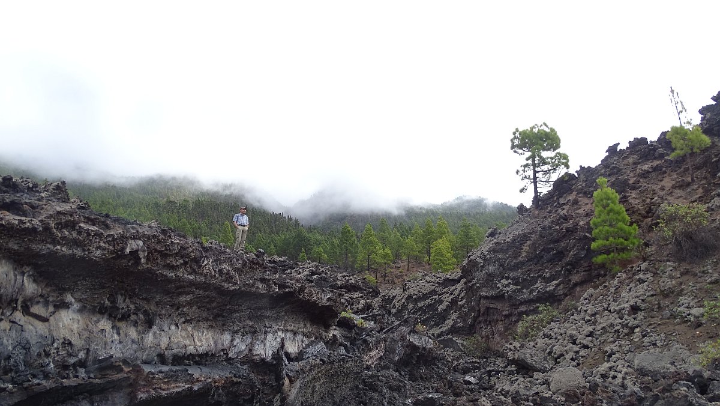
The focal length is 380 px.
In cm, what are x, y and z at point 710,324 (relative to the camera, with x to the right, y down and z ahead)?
(1259, 436, 1379)

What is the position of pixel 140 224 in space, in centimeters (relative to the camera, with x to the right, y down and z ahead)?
(-539, 54, 941)

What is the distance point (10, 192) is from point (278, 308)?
7.69 m

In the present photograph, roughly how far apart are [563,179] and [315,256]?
38.8 metres

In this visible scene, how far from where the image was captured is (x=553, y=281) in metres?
23.4

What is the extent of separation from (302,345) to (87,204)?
807 cm

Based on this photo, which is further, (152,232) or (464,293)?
(464,293)

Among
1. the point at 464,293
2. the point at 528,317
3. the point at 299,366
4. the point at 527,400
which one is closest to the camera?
the point at 299,366

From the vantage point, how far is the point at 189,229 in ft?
197

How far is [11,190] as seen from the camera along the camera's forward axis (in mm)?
7836

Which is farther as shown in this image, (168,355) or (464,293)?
(464,293)

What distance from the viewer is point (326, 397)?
13062mm

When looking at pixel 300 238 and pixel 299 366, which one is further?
pixel 300 238

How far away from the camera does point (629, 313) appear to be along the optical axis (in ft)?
56.1

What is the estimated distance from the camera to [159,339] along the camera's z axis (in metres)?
9.20

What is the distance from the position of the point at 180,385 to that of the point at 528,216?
30.0 meters

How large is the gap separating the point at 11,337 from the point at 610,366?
59.0 ft

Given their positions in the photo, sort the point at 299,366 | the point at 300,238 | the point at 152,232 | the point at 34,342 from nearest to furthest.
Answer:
the point at 34,342 → the point at 152,232 → the point at 299,366 → the point at 300,238

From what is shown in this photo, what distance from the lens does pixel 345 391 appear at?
13.9 metres

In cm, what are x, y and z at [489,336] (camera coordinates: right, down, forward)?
(819, 845, 2433)

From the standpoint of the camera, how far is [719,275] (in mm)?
15656

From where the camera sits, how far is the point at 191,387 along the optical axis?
895 centimetres

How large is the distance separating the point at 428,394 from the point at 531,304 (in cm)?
1132
